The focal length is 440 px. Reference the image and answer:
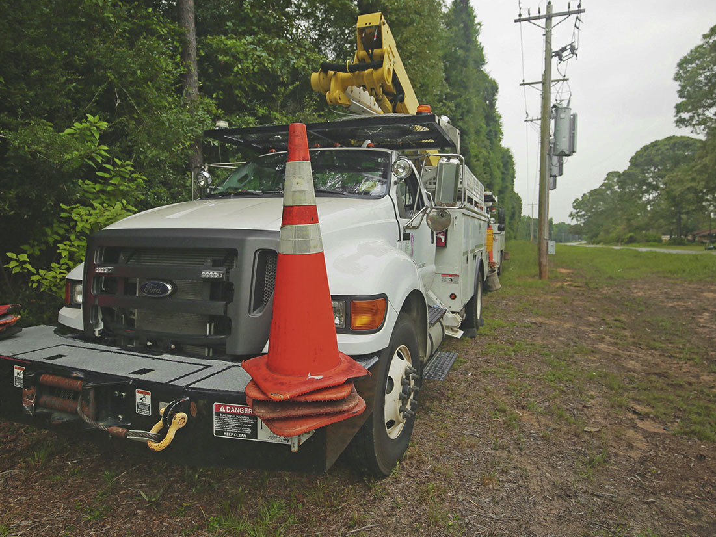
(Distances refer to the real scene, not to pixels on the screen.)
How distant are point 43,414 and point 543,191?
13.5m

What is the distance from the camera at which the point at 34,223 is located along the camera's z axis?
14.2 feet

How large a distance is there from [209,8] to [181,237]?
7862mm

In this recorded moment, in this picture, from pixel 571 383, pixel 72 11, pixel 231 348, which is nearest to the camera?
pixel 231 348

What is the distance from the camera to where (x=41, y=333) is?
2.81 meters

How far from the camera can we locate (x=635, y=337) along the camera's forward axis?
6284mm

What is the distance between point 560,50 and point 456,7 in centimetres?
1746

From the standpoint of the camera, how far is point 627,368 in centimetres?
484

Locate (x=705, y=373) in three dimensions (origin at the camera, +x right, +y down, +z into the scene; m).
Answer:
(3.67, 1.10, 4.68)

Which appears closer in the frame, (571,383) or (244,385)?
(244,385)

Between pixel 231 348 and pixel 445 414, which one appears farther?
pixel 445 414

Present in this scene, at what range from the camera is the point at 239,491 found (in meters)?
2.54

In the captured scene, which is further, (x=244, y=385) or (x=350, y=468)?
(x=350, y=468)

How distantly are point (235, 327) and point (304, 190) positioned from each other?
2.61 feet

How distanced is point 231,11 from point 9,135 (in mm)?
6080

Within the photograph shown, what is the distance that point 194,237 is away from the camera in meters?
2.33

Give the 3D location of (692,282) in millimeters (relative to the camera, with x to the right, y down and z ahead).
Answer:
(9101, 358, 11956)

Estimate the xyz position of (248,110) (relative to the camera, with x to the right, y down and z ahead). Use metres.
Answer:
(-2.16, -3.15, 8.66)

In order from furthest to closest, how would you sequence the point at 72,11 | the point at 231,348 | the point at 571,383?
the point at 72,11 → the point at 571,383 → the point at 231,348

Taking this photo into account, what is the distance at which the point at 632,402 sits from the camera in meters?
3.89

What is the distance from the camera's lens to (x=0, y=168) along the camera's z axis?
3857mm

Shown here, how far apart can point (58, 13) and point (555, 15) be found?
44.1 feet

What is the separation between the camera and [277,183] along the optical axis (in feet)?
11.7
